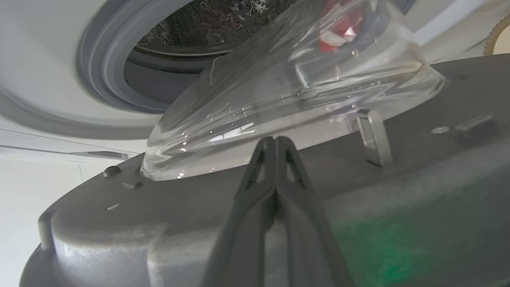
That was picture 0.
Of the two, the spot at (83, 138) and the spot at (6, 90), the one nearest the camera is the spot at (6, 90).
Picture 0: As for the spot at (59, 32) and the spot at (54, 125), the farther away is the spot at (54, 125).
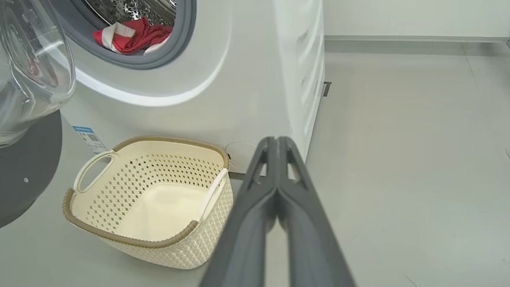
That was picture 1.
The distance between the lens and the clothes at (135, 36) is 589 mm.
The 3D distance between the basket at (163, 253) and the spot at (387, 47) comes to 1026 mm.
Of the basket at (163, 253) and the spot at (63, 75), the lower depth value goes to the spot at (63, 75).
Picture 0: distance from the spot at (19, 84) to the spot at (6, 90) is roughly 11 mm
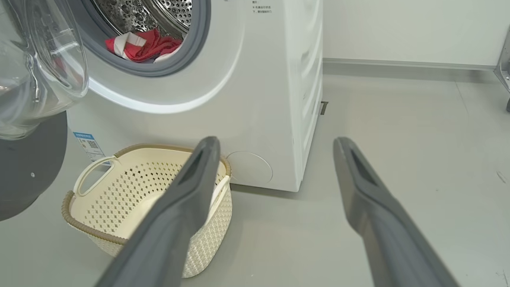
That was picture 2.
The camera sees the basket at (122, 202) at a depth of 655 mm.
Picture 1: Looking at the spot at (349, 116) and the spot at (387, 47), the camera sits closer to the spot at (349, 116).
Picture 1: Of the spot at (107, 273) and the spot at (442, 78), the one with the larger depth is the spot at (442, 78).
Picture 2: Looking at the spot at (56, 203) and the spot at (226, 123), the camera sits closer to the spot at (226, 123).
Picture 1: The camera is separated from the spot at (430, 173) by 643 mm.
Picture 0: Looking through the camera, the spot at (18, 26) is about 158 mm away.
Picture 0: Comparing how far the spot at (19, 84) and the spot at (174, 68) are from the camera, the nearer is the spot at (19, 84).
